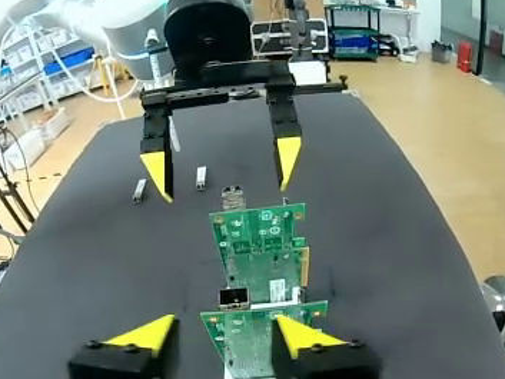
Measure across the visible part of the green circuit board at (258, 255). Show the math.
True size ~ 6.6 cm
Edge pixels: (220, 259), (307, 250)
Apparent size = sqrt((307 - 220)**2 + (259 - 250)**2) = 87 px
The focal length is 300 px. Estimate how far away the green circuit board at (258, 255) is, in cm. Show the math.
Distance from the camera = focal length * true size / apparent size = 300 * 6.6 / 87 = 22.8 cm
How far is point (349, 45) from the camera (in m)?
3.114
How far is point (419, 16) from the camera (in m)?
3.084
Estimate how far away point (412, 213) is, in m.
0.364
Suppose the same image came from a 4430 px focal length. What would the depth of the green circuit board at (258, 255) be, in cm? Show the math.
Distance from the camera = focal length * true size / apparent size = 4430 * 6.6 / 87 = 336.1 cm
